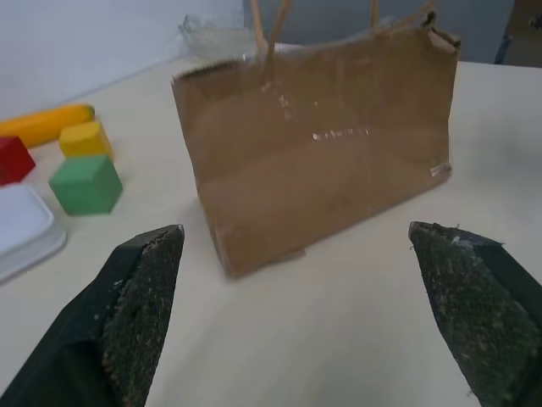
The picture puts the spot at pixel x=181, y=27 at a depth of 67.1 centimeters.
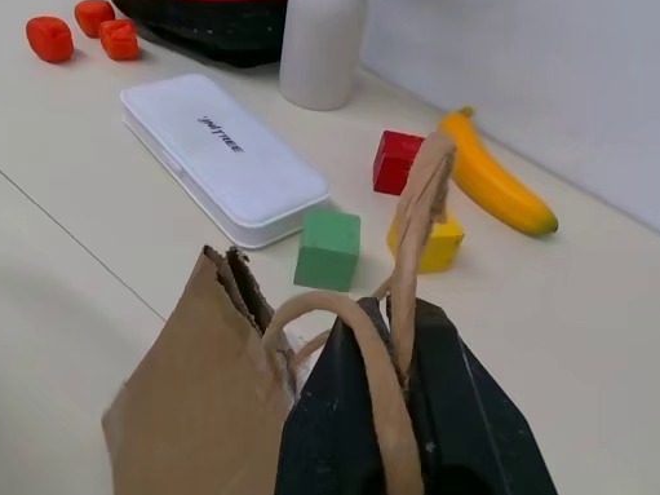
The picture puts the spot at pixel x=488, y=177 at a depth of 48.1 centimeters.
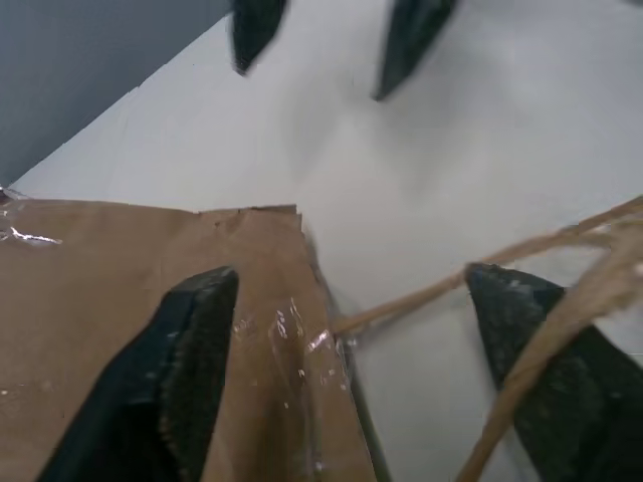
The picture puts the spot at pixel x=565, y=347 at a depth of 6.3 centimeters.
